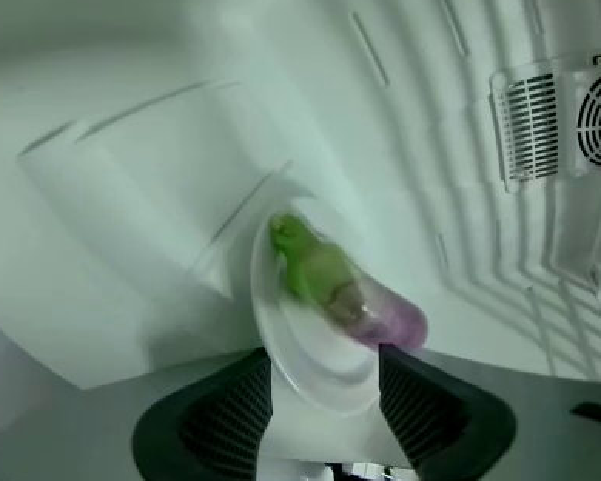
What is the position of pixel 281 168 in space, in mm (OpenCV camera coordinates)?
(-13, -47, 148)

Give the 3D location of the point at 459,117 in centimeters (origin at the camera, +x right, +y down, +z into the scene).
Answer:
(11.5, -9.1, 13.5)

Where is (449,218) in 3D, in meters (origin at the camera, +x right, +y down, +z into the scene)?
(0.142, -0.021, 0.196)

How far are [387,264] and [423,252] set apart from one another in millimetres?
42

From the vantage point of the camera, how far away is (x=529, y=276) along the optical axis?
19.8 centimetres

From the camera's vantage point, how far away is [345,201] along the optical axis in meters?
0.203

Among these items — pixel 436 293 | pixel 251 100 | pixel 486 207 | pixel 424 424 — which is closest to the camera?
pixel 424 424

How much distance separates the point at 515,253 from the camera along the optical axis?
0.194 m

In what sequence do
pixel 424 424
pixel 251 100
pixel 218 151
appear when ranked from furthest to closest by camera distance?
pixel 251 100 → pixel 218 151 → pixel 424 424

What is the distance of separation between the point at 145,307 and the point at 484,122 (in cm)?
22.6

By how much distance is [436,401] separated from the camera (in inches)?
2.15

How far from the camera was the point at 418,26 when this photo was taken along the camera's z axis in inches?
4.08

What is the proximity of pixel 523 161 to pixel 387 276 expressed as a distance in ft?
0.580

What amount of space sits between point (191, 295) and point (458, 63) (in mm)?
204

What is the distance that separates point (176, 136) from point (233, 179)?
0.113ft

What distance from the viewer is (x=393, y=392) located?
79 mm

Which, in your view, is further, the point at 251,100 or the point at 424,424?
the point at 251,100

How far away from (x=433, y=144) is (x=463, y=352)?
8.57 inches

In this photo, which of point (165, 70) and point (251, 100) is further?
point (251, 100)

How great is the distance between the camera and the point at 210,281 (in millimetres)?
96

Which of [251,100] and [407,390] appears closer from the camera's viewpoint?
[407,390]

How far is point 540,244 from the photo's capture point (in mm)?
175

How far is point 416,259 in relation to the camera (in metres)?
0.241
